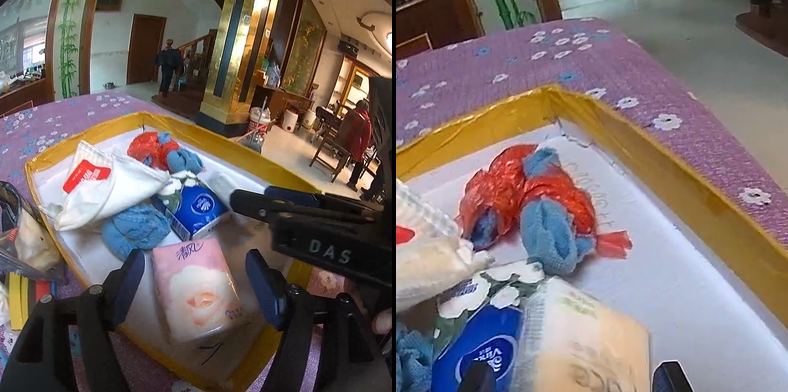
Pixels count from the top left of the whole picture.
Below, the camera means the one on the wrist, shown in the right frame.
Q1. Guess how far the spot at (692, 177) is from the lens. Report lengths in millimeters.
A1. The depth is 188 millimeters.

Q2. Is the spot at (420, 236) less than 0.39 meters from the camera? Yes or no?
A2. yes

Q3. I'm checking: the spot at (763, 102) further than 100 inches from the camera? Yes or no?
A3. no

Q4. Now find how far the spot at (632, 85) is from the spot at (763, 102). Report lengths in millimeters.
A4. roughly 1764 millimeters

